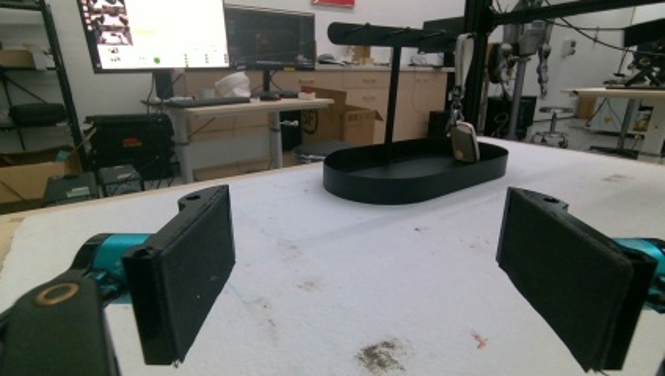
(1) What depth does the camera see the spot at pixel column 130, row 96 at? Round it.
Solution: 2.4 metres
(2) What depth does the camera see the spot at pixel column 501, row 104 at? Round it.
Solution: 2.9 metres
(3) What depth does the camera see the spot at pixel column 102, row 102 at? Round it.
Solution: 2.4 metres
(4) What depth does the camera see the spot at pixel column 82, row 187 at? Round it.
Solution: 1.2 metres
(5) What depth does the camera see the spot at pixel column 107, row 204 at? Round it.
Solution: 0.4 metres
(6) What depth does the camera see the spot at pixel column 69, row 35 at? Round it.
Solution: 2.2 metres
(7) How far is the spot at pixel column 417, row 144 from me, looking through this camera? Round it.
Solution: 0.6 metres
(8) What's the spatial distance between the spot at pixel column 82, row 187 and the spot at pixel column 107, row 204? Round it.
Solution: 1.0 metres
